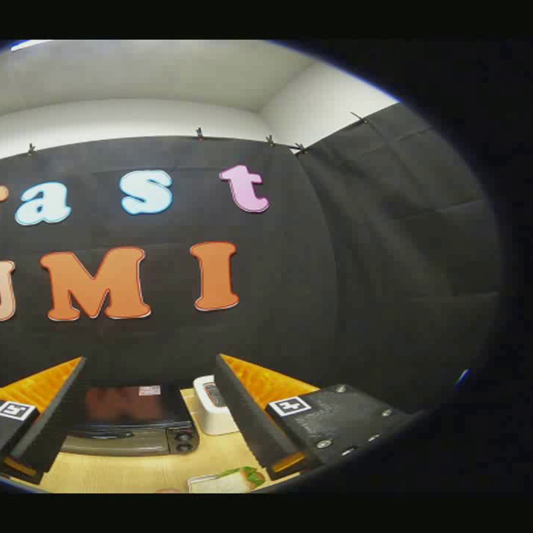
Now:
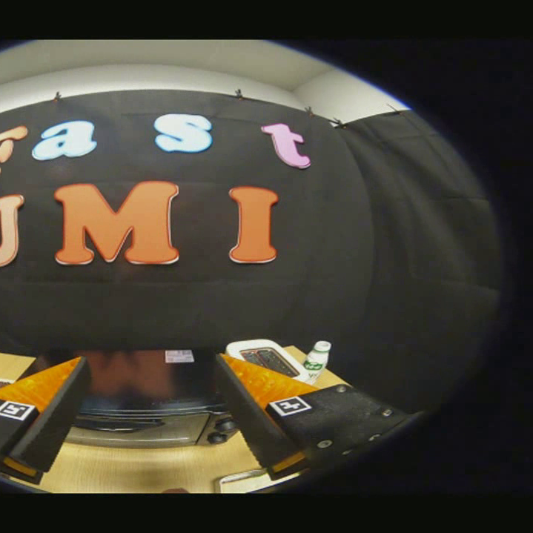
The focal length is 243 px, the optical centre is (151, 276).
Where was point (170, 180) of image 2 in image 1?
[137, 244]
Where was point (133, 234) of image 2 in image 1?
[110, 295]
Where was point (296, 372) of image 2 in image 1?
hidden
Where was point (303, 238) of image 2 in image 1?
[264, 279]
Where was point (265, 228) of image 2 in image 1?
[225, 278]
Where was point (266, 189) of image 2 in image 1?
[224, 241]
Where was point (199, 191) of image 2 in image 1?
[163, 252]
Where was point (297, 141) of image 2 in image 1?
[255, 182]
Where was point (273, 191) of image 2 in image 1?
[231, 242]
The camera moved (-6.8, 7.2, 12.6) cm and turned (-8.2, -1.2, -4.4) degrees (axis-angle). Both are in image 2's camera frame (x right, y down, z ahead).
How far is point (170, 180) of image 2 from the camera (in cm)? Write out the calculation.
Match in image 1: (137, 244)
Lens distortion: too large to triangulate
Depth: about 63.1 cm
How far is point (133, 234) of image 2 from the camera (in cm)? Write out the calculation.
Match in image 1: (110, 295)
Lens distortion: too large to triangulate
Depth: about 65.7 cm
